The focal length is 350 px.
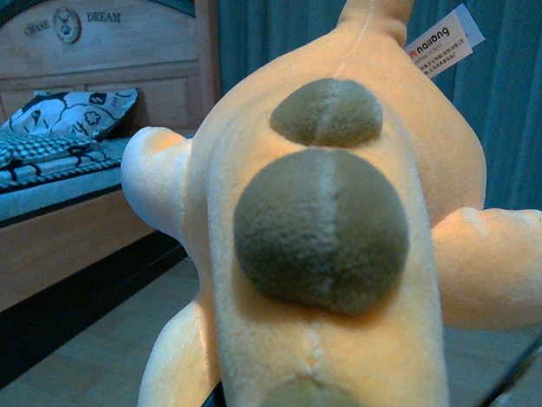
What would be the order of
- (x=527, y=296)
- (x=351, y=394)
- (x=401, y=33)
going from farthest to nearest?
(x=401, y=33) > (x=527, y=296) > (x=351, y=394)

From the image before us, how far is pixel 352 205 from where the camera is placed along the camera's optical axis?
6.8 centimetres

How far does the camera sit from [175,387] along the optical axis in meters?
0.103

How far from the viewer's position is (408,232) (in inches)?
2.89

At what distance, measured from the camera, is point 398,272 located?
0.071 meters

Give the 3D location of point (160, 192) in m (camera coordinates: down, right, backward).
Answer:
(-0.004, -0.041, -0.128)

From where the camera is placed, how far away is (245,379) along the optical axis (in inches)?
2.84

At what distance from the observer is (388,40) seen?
0.500 ft

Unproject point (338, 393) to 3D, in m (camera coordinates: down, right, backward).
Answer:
(0.035, 0.012, -0.062)

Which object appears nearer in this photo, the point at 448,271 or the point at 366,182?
the point at 366,182

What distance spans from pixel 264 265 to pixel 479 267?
72 millimetres

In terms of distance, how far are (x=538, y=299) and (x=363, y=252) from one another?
74 millimetres

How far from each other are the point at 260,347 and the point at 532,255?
0.294 ft

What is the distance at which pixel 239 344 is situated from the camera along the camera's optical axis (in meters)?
0.075

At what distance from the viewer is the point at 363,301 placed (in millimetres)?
68

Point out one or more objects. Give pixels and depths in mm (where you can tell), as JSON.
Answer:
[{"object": "white tag", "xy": [445, 42]}, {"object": "olive bumps", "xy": [320, 228], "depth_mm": 65}, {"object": "toy", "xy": [323, 254], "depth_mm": 65}]

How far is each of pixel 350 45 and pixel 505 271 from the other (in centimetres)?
10.2

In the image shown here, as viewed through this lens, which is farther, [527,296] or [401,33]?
[401,33]
